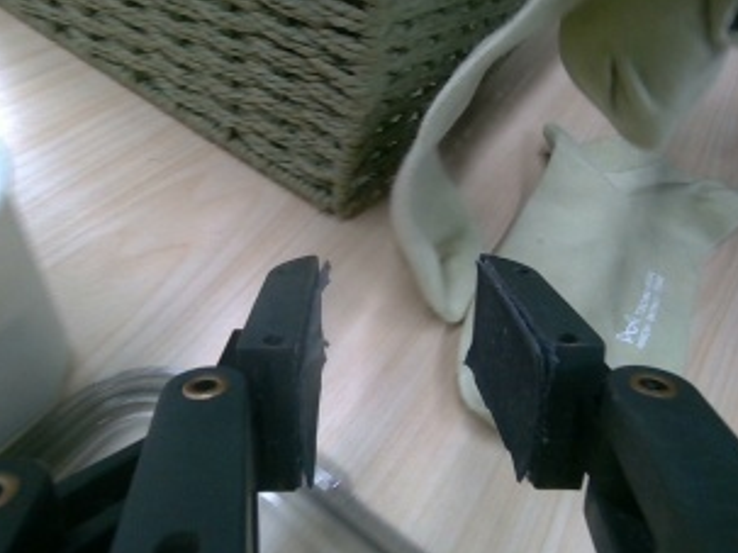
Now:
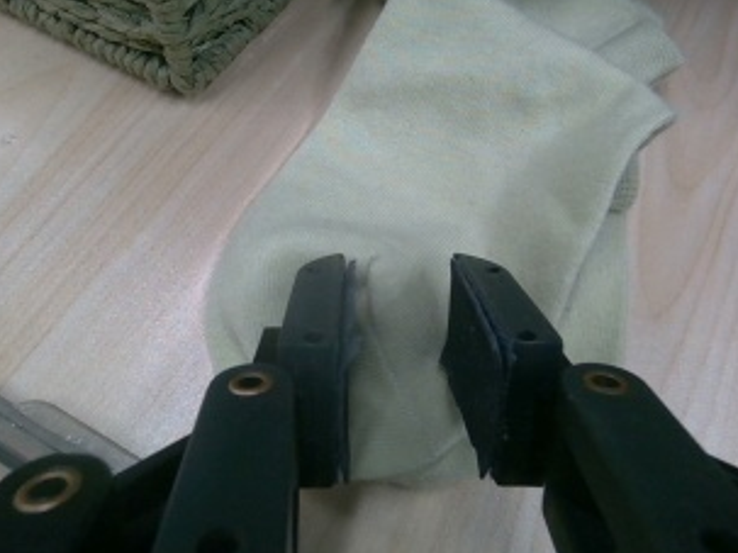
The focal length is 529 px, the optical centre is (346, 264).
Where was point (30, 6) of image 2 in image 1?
[243, 146]
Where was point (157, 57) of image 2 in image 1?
[325, 188]
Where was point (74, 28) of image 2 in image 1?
[271, 163]
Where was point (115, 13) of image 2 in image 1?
[306, 160]
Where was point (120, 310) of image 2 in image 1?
hidden
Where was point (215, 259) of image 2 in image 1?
[354, 325]
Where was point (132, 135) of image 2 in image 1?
[301, 236]
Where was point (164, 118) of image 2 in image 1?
[321, 227]
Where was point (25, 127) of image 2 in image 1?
[232, 223]
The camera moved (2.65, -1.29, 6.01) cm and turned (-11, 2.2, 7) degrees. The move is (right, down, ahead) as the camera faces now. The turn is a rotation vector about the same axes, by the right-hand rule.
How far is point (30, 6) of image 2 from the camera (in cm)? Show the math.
Same point in image 1: (243, 146)
Lens distortion: small
Without the rotation = (243, 146) rotated by (11, -2.2, -7) degrees = (193, 48)
Parallax in x = 193 - 30 = 163 px
Pixels from centre = 193 - 346 = -153 px
Depth = (focal length * move right - pixels from centre * move ahead) / parallax = (529 * 2.65 - (-153) * 6.01) / 163 = (1401.85 - (-919.53)) / 163 = 2321.38 / 163 = 14.2 cm
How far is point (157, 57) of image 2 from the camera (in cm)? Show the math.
Same point in image 1: (325, 188)
Lens distortion: small
Without the rotation = (325, 188) rotated by (11, -2.2, -7) degrees = (287, 85)
Parallax in x = 287 - 157 = 130 px
Pixels from centre = 287 - 346 = -59 px
Depth = (focal length * move right - pixels from centre * move ahead) / parallax = (529 * 2.65 - (-59) * 6.01) / 130 = (1401.85 - (-354.59)) / 130 = 1756.44 / 130 = 13.5 cm
